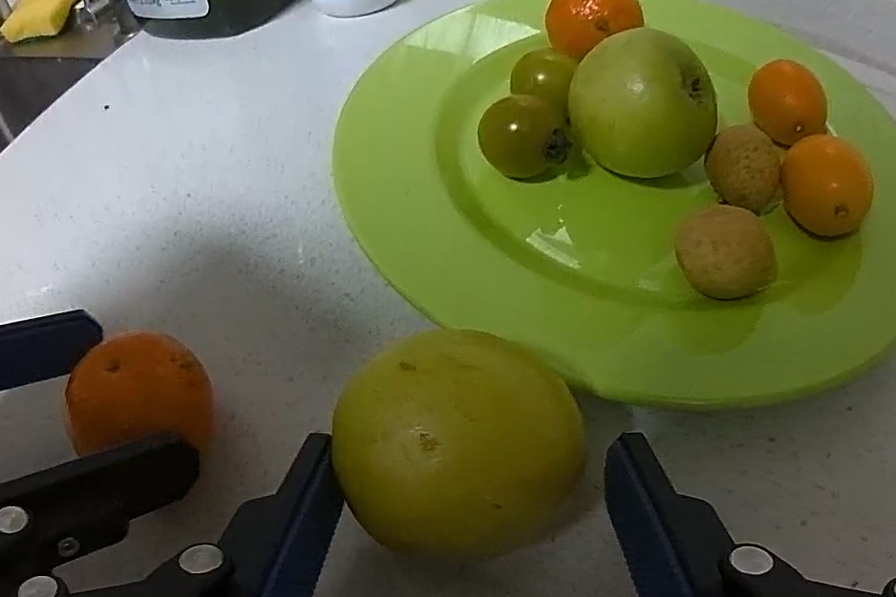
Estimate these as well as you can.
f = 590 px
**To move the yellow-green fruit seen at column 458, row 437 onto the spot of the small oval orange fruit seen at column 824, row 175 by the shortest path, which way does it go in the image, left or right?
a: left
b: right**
b: right

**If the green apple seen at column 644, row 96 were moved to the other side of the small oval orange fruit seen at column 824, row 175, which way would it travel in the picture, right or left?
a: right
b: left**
a: right

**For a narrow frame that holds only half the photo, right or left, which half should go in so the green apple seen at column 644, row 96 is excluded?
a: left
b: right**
a: left

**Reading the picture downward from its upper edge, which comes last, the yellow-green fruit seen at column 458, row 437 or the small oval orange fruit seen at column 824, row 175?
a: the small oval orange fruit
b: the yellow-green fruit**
b: the yellow-green fruit

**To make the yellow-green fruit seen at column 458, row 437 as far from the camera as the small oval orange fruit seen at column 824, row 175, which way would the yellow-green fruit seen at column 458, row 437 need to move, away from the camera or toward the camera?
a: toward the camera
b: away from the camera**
b: away from the camera

